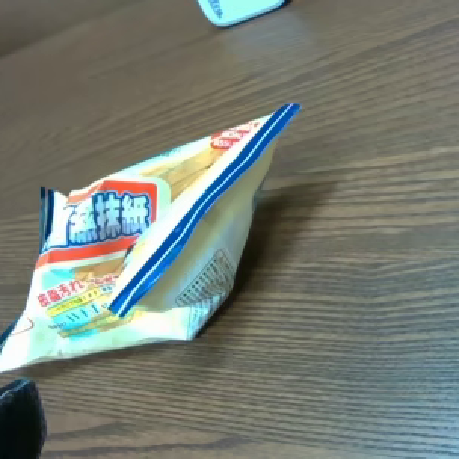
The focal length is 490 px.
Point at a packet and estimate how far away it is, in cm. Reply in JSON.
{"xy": [145, 231], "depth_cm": 24.6}
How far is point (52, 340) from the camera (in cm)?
27.4
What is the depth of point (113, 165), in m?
0.43
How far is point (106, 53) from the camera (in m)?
0.60
